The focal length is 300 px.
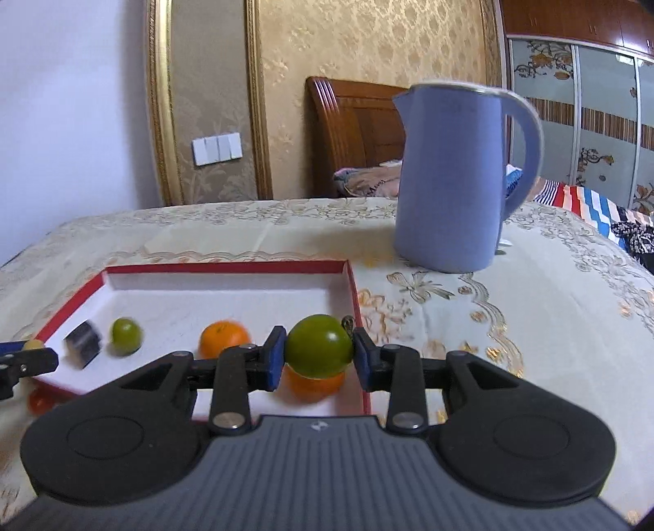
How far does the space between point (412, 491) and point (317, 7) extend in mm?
1501

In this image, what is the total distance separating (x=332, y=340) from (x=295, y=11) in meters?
1.358

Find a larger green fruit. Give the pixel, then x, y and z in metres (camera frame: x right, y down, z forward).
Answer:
(319,346), at (0.000, 0.036, 0.121)

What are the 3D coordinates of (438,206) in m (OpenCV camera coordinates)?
(0.143, -0.062, 0.338)

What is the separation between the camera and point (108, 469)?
0.113ft

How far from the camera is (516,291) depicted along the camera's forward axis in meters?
0.304

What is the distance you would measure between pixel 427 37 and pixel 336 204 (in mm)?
1683

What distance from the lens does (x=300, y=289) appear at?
1.080 ft

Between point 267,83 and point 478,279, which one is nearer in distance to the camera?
point 478,279

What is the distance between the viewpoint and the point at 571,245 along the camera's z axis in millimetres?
398

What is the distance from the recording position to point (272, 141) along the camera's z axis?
1.122 meters

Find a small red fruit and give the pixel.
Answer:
[41,401]

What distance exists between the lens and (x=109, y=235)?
0.533 metres

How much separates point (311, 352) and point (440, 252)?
282mm

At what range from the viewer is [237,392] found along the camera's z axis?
0.226 ft

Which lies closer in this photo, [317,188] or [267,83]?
[267,83]

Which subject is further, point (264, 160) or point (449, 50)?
point (449, 50)

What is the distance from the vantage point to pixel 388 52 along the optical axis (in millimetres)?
1331

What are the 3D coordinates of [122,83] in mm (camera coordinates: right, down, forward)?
(-650, -583, 733)
